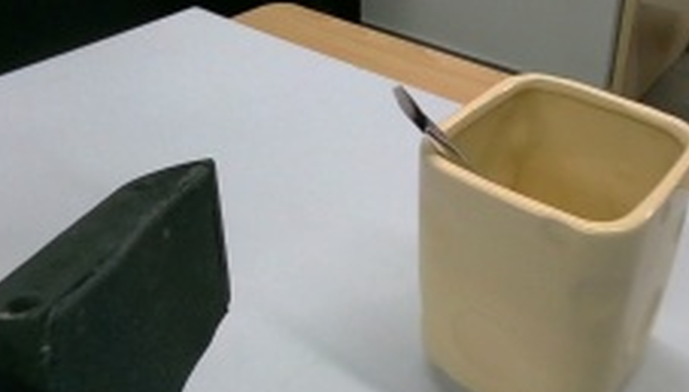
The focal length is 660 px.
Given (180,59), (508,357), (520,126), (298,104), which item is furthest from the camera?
(180,59)

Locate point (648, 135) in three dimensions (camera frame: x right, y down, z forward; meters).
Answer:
(0.114, -0.022, 0.232)

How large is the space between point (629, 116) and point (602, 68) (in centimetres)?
136.5

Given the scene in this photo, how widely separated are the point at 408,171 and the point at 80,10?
1.204m

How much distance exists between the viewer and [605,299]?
194mm

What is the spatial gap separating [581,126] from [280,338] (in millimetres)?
160

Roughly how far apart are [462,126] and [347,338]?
0.384ft

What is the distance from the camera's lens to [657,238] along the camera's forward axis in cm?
19.9

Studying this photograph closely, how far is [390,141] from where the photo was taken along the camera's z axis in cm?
42.7

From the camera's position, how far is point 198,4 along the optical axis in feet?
5.288

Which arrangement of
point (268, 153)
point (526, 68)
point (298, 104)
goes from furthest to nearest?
1. point (526, 68)
2. point (298, 104)
3. point (268, 153)

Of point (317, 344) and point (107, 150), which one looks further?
point (107, 150)

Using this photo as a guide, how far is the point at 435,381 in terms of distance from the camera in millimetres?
277

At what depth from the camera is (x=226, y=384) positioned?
288 mm

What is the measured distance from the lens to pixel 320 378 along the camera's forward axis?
28.6cm

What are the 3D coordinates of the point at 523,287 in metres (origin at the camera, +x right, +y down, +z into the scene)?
(0.057, 0.029, 0.207)

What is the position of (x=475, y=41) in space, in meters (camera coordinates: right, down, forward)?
(0.347, -0.412, 1.701)

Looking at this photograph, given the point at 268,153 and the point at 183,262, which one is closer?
the point at 183,262

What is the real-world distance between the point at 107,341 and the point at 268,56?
48.5 centimetres

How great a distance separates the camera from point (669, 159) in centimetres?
22.6

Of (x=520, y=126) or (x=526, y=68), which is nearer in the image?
(x=520, y=126)

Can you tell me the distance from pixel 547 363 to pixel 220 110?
316mm

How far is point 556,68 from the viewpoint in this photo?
1566 millimetres
